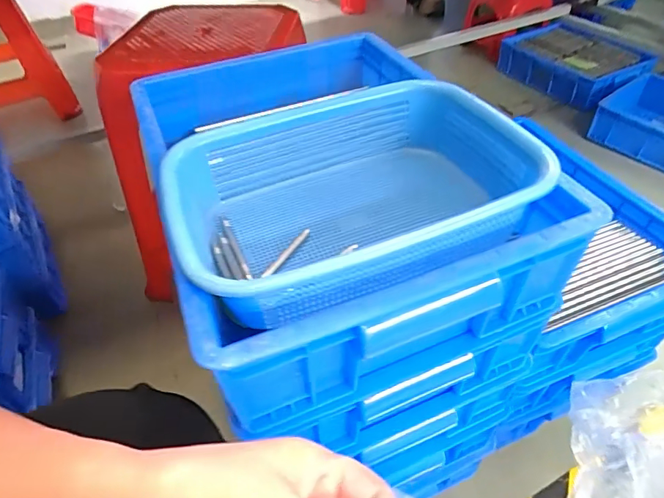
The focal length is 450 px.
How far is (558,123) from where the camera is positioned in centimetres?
151.0

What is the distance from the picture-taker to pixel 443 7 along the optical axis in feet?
7.246

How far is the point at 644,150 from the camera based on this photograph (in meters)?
1.201

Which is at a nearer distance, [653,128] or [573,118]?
[653,128]

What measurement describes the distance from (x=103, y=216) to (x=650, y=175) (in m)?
1.478

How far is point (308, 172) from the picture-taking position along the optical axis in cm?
46.1

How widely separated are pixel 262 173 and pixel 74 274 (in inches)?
41.08

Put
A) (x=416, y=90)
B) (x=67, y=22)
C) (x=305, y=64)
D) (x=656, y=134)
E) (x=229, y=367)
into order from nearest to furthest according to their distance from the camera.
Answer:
(x=229, y=367) → (x=416, y=90) → (x=305, y=64) → (x=656, y=134) → (x=67, y=22)

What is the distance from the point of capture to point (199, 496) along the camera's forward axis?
17.0 cm

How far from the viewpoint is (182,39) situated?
0.724m

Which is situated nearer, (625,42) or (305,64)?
(305,64)

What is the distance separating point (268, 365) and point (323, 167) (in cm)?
24.7

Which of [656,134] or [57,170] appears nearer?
[656,134]

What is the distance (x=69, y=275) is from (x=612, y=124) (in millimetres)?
1560

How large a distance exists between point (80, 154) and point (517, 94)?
1437 mm

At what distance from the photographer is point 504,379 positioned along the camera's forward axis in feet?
1.507

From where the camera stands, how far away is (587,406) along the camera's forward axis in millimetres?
616

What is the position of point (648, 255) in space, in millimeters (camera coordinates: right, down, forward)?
(424, 8, 598)

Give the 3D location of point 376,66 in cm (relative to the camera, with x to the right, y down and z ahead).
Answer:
(5.6, -23.0, 56.2)

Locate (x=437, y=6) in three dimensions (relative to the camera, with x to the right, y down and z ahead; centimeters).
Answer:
(53.4, -122.2, 225.7)

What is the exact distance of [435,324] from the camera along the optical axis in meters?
0.310

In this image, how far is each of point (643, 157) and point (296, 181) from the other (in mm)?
1174

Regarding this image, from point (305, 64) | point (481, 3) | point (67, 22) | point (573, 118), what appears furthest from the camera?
point (481, 3)
